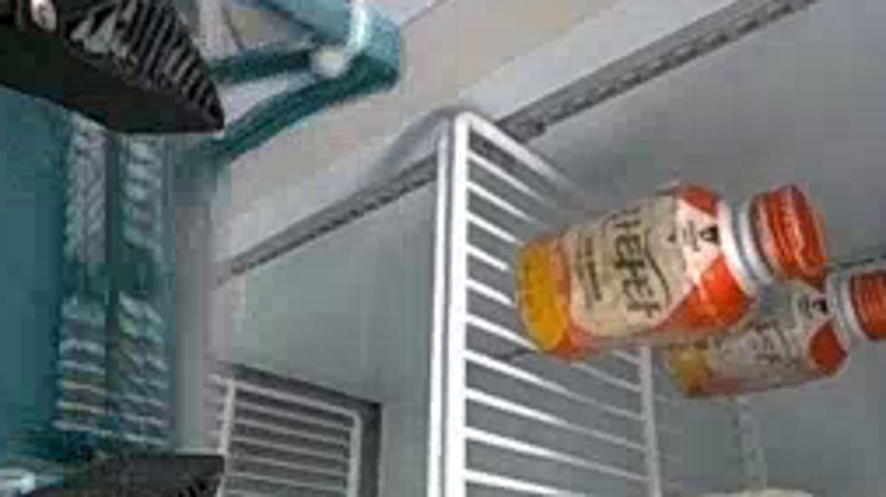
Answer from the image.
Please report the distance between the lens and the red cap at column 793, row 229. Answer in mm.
295 millimetres
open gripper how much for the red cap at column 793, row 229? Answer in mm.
24 millimetres
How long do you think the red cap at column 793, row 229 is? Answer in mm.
35 millimetres
